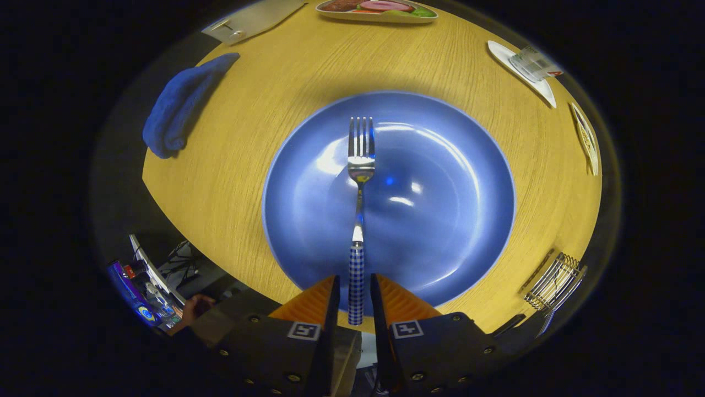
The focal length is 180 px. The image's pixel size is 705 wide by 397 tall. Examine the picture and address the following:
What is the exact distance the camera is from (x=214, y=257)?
6.34 inches

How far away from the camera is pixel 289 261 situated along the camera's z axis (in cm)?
12.3

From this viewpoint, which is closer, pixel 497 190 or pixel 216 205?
pixel 497 190

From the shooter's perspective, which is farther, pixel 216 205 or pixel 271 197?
pixel 216 205

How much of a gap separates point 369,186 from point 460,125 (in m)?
0.092

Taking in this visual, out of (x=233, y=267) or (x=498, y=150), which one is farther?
(x=233, y=267)

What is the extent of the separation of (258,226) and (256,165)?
6.5 cm

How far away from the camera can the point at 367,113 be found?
0.114m

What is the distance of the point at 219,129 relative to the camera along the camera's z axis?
0.136 meters

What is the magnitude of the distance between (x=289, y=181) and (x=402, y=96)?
11.0cm

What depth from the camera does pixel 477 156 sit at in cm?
11.3

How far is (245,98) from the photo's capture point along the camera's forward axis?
0.128m

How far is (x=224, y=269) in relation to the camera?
0.162 meters

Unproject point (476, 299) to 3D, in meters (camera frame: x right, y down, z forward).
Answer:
(0.142, 0.134, 0.141)

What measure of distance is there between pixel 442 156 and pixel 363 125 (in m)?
0.066

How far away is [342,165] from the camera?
0.132m

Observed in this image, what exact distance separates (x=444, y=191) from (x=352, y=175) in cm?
7.1

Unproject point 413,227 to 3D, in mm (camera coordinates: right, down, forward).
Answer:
(43, 23, 130)

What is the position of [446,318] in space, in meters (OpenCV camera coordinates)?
(0.046, 0.069, 0.061)

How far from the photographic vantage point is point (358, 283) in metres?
0.117

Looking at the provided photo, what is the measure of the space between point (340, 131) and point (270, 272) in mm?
166
